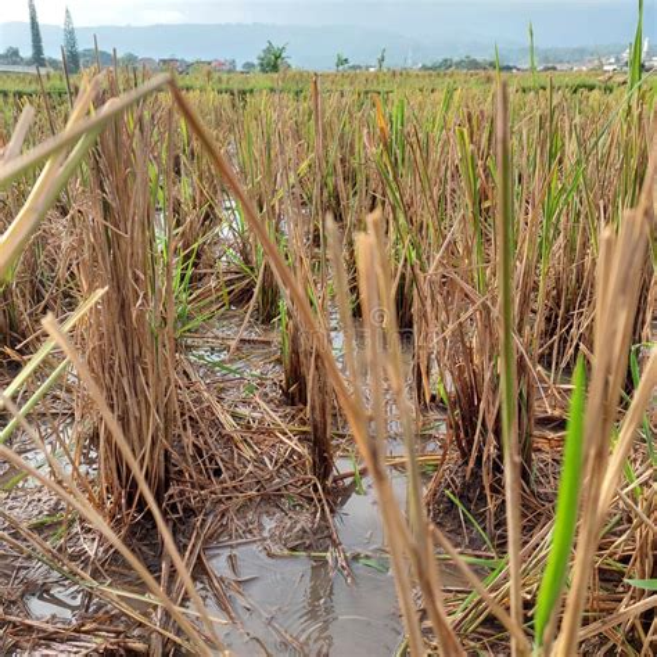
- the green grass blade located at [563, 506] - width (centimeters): 1.2
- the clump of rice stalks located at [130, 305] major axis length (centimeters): 42.5
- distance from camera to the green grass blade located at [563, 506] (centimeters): 61.1
